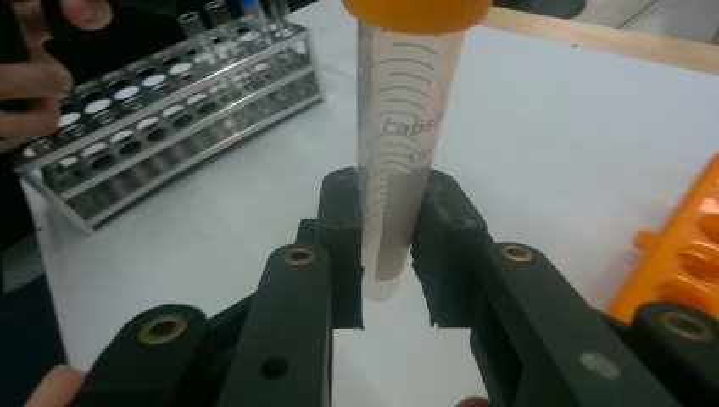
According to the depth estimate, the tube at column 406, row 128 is 2.7 in from the camera.
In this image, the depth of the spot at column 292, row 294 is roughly 2.5 in.
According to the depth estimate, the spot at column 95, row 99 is 11.6 in from the camera.
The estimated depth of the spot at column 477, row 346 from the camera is 3.1 in.
